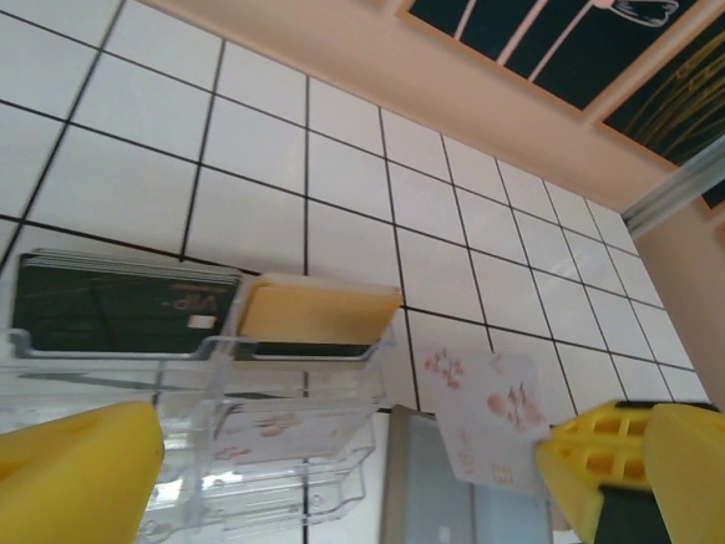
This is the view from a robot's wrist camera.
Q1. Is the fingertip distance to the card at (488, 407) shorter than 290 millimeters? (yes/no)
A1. Yes.

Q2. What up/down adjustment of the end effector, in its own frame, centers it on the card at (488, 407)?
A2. Down: 89 millimeters.

